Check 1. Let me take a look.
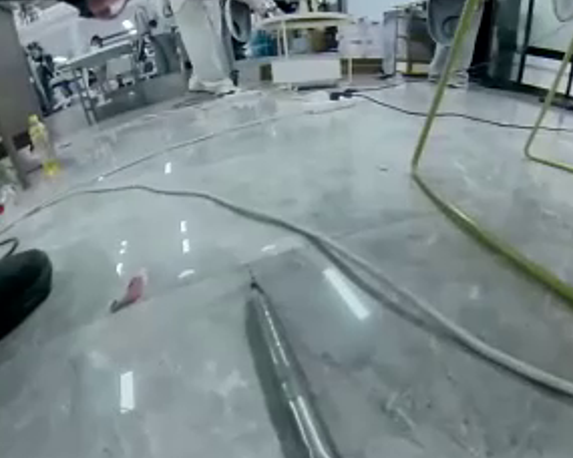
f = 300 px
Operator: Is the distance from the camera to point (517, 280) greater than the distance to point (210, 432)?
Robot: yep
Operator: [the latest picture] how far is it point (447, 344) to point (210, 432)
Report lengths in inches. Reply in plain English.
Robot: As the crow flies, point (447, 344) to point (210, 432) is 6.5 inches.
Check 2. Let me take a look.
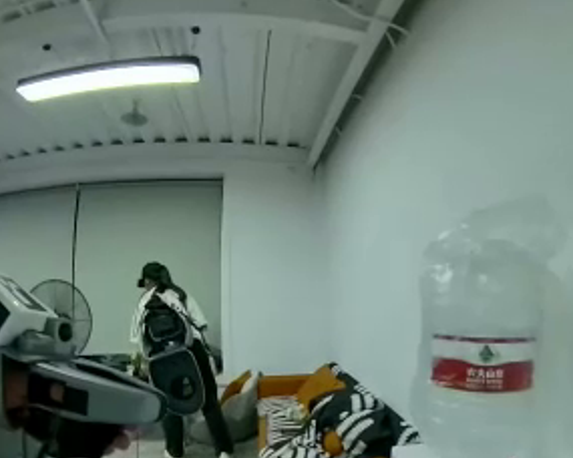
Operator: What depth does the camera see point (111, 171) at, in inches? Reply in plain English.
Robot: The distance between the lens and point (111, 171) is 146.8 inches.
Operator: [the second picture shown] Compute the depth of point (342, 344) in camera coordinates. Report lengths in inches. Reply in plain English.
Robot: The distance from the camera to point (342, 344) is 94.6 inches.
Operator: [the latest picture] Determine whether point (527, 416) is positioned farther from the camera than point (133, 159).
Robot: nope
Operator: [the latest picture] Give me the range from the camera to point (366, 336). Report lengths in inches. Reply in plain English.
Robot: The distance between the lens and point (366, 336) is 73.3 inches.
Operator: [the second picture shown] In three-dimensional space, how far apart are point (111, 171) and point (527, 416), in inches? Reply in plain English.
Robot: Point (111, 171) and point (527, 416) are 172.0 inches apart.
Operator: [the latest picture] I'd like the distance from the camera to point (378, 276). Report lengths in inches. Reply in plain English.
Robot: The depth of point (378, 276) is 69.4 inches.
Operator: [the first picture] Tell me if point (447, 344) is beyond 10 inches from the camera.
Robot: nope
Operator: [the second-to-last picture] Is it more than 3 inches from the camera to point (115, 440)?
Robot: yep
